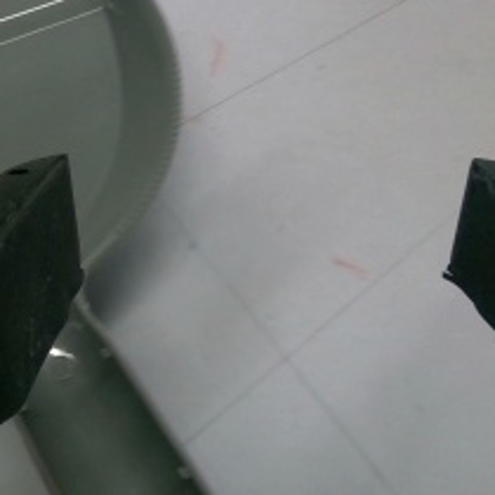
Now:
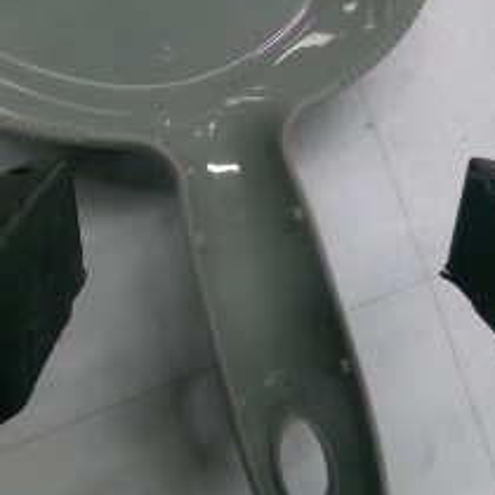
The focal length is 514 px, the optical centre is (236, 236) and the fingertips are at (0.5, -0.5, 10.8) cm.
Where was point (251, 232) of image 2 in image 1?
[80, 380]
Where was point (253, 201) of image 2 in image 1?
[77, 353]
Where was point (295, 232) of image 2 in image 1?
[112, 371]
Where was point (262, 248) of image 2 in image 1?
[94, 392]
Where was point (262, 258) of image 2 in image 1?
[95, 400]
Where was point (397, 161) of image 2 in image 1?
[226, 268]
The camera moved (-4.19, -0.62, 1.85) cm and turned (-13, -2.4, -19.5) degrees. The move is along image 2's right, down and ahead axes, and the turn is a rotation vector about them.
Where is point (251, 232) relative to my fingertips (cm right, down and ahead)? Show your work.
Same point in image 1: (80, 380)
Lens distortion: small
With the camera's turn undone = (80, 380) rotated by (13, 2.4, 19.5) degrees = (88, 207)
Disparity in x = 88 - 251 = -163 px
Pixels from centre = 88 - 236 = -148 px
Depth = (focal length · move right - pixels from centre · move ahead) / disparity = (514 · (-4.19) - (-148) · 1.85) / (-163) = (-2153.66 - (-273.8)) / (-163) = -1879.86 / (-163) = 11.5 cm
Right of the camera = (x - centre x) · depth / focal length = (251 - 236) · 11.5 / 514 = 0.3 cm
Down from the camera = (y - centre y) · depth / focal length = (232 - 236) · 11.5 / 514 = -0.1 cm
Offset = (right, down, depth) - fingertips = (0.3, -0.1, 11.5) - (0.5, -0.5, 10.8) = (-0.2, 0.4, 0.7) cm
If I closed now, would that point be between the fingertips? maybe
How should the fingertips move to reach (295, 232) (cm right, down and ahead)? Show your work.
Same point in image 1: (112, 371)
Lens distortion: small
With the camera's turn undone = (112, 371) rotated by (13, 2.4, 19.5) degrees = (120, 209)
Disparity in x = 120 - 295 = -175 px
Pixels from centre = 120 - 236 = -116 px
Depth = (focal length · move right - pixels from centre · move ahead) / disparity = (514 · (-4.19) - (-116) · 1.85) / (-175) = (-2153.66 - (-214.6)) / (-175) = -1939.06 / (-175) = 11.1 cm
Right of the camera = (x - centre x) · depth / focal length = (295 - 236) · 11.1 / 514 = 1.3 cm
Down from the camera = (y - centre y) · depth / focal length = (232 - 236) · 11.1 / 514 = -0.1 cm
Offset = (right, down, depth) - fingertips = (1.3, -0.1, 11.1) - (0.5, -0.5, 10.8) = (0.8, 0.4, 0.3) cm
If I closed now, would that point be between the fingertips? yes
